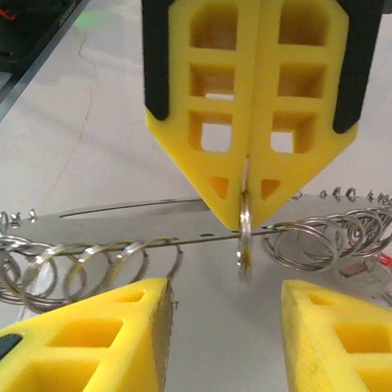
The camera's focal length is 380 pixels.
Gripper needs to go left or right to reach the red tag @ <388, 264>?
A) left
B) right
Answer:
B
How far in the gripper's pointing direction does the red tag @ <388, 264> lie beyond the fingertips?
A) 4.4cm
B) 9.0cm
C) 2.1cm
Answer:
B
